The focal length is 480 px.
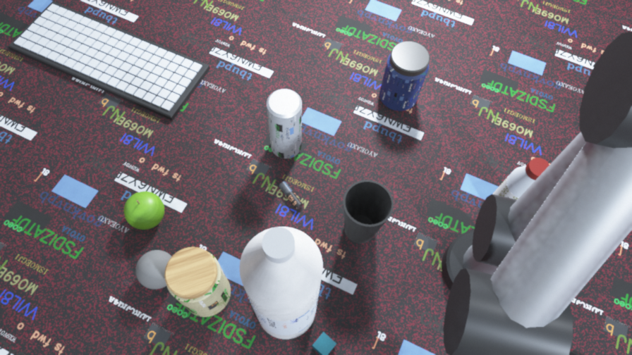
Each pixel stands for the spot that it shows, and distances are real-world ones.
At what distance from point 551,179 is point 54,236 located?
0.707m

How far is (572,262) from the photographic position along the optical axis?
0.399m

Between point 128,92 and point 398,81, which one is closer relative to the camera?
point 398,81

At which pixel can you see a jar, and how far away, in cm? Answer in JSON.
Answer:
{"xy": [197, 282], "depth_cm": 59.9}

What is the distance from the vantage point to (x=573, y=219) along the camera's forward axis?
391mm

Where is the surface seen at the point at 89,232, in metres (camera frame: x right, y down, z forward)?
(-0.358, 0.087, 0.756)

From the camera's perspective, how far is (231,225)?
769mm

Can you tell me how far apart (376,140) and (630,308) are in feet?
1.553

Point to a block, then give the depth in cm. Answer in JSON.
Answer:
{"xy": [324, 344], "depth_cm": 67.2}

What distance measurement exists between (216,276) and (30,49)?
2.001ft

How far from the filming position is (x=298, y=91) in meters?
0.889

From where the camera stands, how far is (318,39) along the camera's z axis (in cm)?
94.5

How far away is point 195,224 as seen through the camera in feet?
2.520

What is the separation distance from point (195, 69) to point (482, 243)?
0.588 m

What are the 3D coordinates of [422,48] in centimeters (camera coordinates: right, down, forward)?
(17.6, -21.4, 79.4)

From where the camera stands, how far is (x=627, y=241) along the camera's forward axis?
2.555ft

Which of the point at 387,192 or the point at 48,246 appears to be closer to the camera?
the point at 387,192

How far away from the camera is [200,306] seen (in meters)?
0.632

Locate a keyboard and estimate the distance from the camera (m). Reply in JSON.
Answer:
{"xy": [111, 59], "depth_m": 0.886}

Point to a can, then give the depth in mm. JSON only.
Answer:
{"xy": [285, 122], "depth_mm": 720}

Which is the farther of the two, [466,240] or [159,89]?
[159,89]
